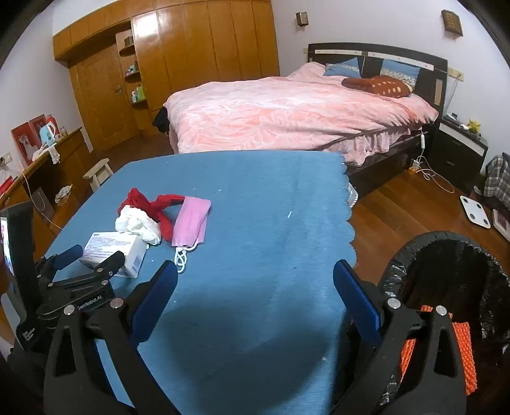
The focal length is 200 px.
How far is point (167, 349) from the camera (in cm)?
13.8
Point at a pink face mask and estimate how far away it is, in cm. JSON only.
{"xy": [192, 218], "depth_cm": 24.4}
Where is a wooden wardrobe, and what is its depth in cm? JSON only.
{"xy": [234, 42], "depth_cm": 222.7}
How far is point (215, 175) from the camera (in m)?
0.358
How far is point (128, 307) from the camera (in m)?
0.062
